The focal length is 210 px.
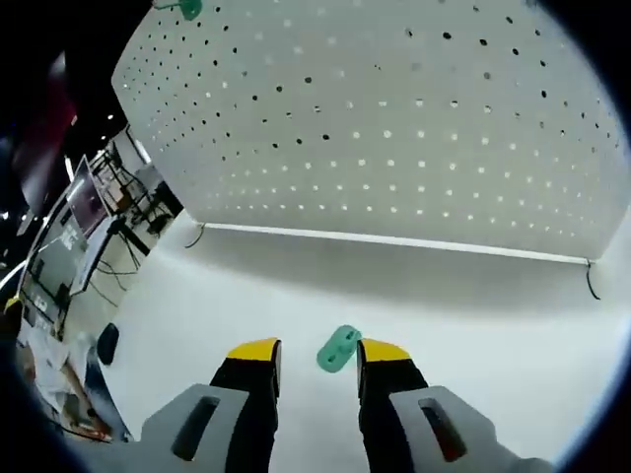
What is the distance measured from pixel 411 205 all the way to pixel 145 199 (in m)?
4.55

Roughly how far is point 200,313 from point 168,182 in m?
0.24

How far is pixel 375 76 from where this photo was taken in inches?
3.99

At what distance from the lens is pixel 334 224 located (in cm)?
23.7

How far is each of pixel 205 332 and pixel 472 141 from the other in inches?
12.89

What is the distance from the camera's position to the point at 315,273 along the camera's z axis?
0.746 feet

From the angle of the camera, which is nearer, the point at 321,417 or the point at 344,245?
the point at 321,417

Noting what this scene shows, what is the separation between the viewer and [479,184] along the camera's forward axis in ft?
0.42

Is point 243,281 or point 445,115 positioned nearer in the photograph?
point 445,115

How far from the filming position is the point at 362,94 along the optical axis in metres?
0.12

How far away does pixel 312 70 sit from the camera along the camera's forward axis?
0.11 m

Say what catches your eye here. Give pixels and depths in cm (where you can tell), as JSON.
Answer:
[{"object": "green hook", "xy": [339, 348], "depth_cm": 16.1}, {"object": "table", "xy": [493, 344]}]

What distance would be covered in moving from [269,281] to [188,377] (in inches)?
6.44

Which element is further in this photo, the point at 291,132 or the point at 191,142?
the point at 191,142

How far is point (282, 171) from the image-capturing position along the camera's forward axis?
0.658 feet

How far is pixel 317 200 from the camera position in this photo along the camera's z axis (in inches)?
8.53

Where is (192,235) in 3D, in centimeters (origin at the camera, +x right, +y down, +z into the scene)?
(-25.4, -1.8, 36.5)

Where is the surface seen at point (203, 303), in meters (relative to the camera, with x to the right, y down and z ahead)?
(-0.156, 0.080, 0.243)
